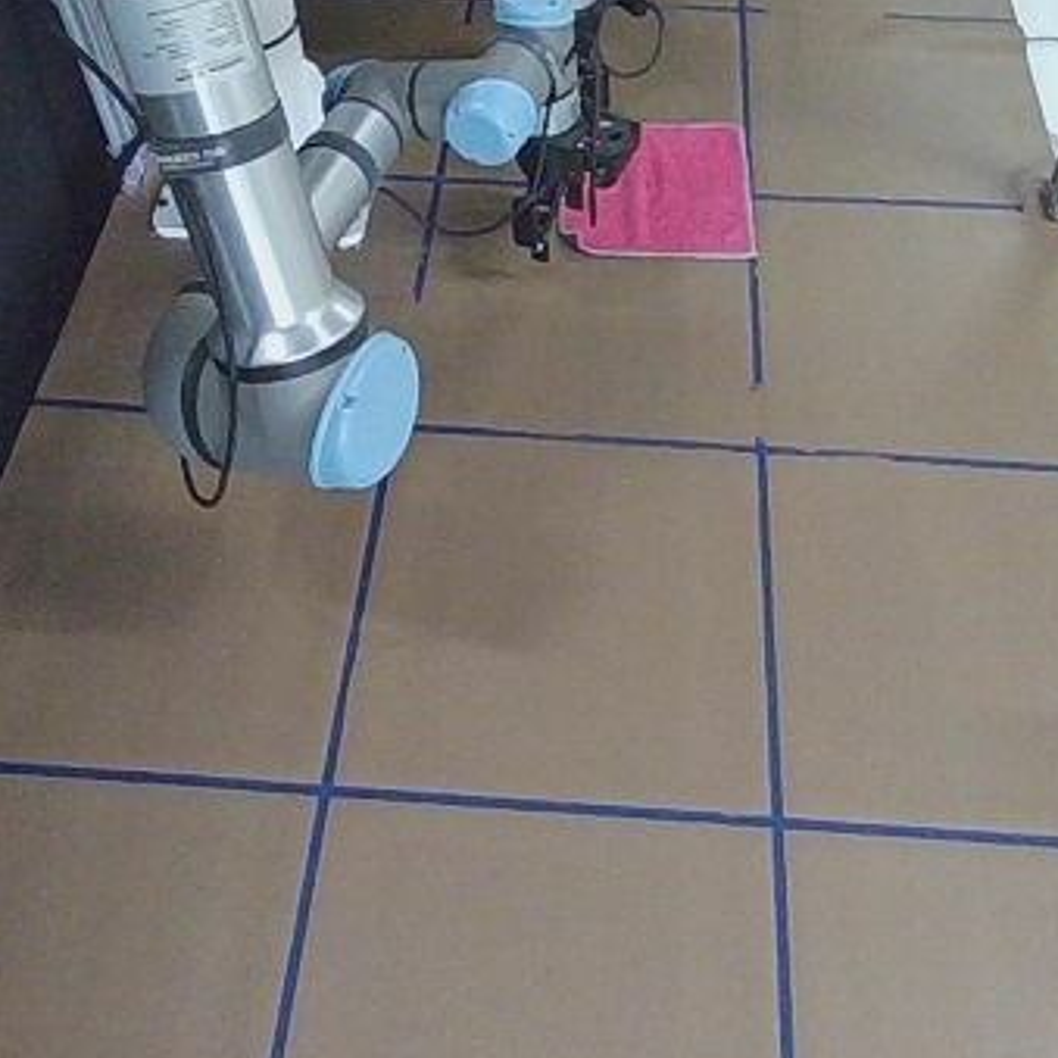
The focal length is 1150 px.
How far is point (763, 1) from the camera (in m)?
1.70
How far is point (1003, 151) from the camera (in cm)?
150.5
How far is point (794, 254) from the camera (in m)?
1.40
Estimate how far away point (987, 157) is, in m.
1.51
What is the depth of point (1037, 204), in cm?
143.9
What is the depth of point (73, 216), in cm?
153.8
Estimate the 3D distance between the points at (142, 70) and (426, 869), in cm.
66.3
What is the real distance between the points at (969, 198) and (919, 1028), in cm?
98.8
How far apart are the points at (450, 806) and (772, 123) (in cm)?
100.8
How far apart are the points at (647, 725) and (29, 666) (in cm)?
58.4
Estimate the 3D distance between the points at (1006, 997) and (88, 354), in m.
1.11
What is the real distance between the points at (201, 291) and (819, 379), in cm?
68.9
